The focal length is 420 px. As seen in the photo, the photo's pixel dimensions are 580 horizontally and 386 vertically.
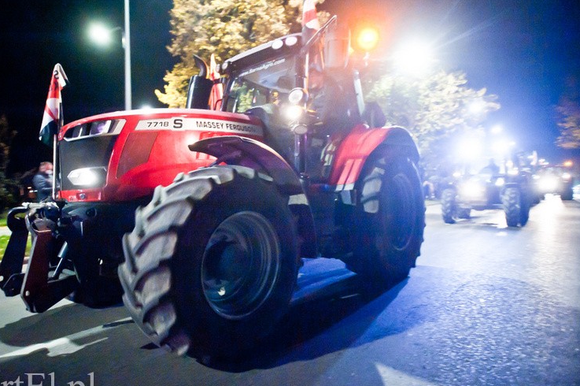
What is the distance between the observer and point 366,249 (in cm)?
499

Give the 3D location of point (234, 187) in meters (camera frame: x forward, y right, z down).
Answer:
(3.13, -0.41, -0.04)

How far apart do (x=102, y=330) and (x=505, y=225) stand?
1154 centimetres

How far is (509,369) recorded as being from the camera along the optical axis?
3163mm

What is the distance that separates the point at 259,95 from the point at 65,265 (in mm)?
3175

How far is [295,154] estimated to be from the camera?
185 inches

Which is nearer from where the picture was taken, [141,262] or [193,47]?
[141,262]

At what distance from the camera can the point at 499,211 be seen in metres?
18.3

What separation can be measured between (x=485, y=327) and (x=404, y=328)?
0.76 m

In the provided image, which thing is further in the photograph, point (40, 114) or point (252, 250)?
point (40, 114)

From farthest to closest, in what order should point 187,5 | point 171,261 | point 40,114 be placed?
1. point 40,114
2. point 187,5
3. point 171,261

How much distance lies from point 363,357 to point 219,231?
153cm

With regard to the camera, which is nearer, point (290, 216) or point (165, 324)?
point (165, 324)

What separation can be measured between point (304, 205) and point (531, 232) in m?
8.92

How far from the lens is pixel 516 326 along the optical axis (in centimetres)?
402

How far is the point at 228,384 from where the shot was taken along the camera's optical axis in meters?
2.95

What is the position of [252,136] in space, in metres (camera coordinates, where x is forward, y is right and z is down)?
(4.36, -0.39, -0.58)

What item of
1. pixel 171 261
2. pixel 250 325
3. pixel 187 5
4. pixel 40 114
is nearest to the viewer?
pixel 171 261

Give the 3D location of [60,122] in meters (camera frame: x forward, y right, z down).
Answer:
(4.34, -2.39, -0.73)

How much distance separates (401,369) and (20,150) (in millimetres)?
22483

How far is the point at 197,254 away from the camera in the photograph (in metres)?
2.84

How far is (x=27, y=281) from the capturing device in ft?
10.6

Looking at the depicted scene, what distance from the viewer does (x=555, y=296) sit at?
195 inches
